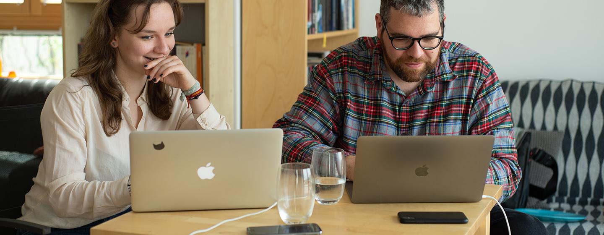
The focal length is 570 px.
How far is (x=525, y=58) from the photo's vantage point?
284 cm

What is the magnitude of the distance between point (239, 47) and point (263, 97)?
0.26 metres

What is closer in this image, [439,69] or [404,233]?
[404,233]

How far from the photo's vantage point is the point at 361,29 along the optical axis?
10.8 ft

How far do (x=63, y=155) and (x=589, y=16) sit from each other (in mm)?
2402

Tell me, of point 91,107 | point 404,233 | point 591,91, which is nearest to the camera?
point 404,233

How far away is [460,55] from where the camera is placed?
1880 millimetres

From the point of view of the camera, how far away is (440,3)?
5.82 feet

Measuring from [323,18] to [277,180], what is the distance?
2.00 meters

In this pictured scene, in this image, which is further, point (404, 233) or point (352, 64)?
point (352, 64)

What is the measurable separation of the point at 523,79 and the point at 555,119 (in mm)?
362

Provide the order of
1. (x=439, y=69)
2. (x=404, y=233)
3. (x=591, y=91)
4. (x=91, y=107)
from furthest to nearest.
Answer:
1. (x=591, y=91)
2. (x=439, y=69)
3. (x=91, y=107)
4. (x=404, y=233)

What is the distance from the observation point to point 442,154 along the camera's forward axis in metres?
1.23

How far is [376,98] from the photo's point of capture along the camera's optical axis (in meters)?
1.86

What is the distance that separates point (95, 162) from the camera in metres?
1.56

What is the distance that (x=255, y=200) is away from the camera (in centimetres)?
122

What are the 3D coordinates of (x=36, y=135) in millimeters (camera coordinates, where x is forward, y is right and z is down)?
(1776, -826, 57)

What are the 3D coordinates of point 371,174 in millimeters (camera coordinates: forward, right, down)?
(1247, 152, 124)

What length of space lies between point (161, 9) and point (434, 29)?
0.81 metres

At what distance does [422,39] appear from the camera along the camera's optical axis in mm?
1713

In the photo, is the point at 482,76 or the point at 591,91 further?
the point at 591,91

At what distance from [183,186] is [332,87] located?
0.85 meters

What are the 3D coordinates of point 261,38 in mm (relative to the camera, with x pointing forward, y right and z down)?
(2680, -188, -369)
